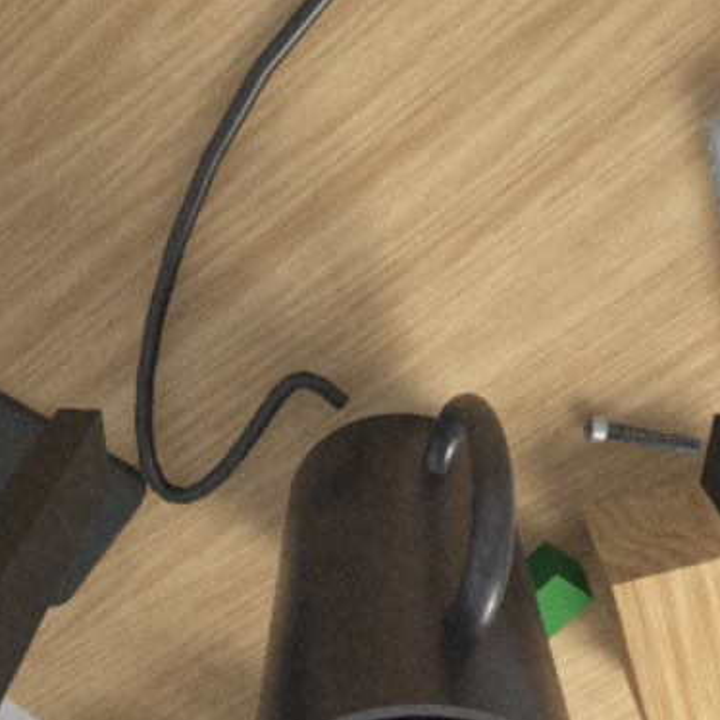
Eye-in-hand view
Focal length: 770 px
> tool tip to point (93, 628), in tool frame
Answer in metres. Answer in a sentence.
For the jaws to reach point (93, 628), they need to travel 0.112 meters left, 0.158 meters down and 0.115 meters forward.
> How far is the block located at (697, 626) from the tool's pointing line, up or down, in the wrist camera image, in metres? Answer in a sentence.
In the end effector frame, the vertical misalignment between the approach axis and the block located at (697, 626) is 0.118 meters down.
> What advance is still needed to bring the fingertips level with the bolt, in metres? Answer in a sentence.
Along where the gripper points, the separation between its tips and the bolt is 0.106 meters.
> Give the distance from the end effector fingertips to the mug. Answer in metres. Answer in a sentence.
The mug lies roughly 0.064 meters from the fingertips.
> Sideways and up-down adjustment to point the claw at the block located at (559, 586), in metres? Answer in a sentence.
The gripper is lined up with the block located at (559, 586) once it moves 0.061 meters right and 0.121 meters down.
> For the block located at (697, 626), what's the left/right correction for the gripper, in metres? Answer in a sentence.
The lateral shift required before the jaws line up with the block located at (697, 626) is 0.101 meters right.
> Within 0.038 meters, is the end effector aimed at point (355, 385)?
no
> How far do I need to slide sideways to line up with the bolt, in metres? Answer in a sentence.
The lateral move that lines the hand up with the bolt is 0.085 meters right.
